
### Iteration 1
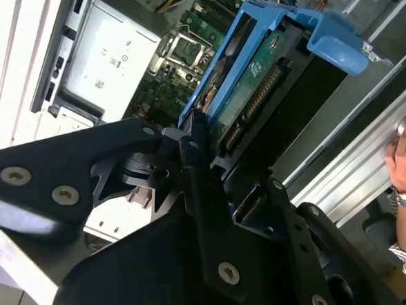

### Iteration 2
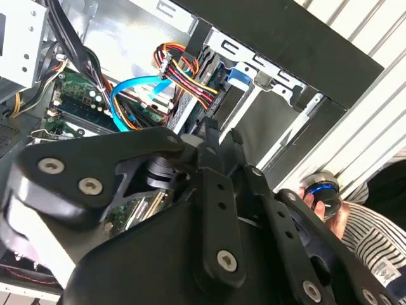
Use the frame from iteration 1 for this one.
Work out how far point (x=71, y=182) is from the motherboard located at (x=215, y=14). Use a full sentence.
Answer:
The 3D distance between point (x=71, y=182) and the motherboard located at (x=215, y=14) comes to 16 inches.
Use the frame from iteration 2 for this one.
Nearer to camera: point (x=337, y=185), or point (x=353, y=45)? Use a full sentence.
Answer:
Between point (x=337, y=185) and point (x=353, y=45), the one more in the foreground is point (x=353, y=45).
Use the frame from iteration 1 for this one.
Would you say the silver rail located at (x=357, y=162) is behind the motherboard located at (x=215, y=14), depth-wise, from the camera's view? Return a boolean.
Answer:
true
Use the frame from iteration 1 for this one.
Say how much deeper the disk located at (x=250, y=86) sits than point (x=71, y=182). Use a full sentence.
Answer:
The range offset of the disk located at (x=250, y=86) beyond point (x=71, y=182) is 2 inches.
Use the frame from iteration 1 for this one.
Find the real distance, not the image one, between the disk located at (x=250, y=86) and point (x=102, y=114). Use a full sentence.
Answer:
The disk located at (x=250, y=86) and point (x=102, y=114) sit about 10 inches from each other.
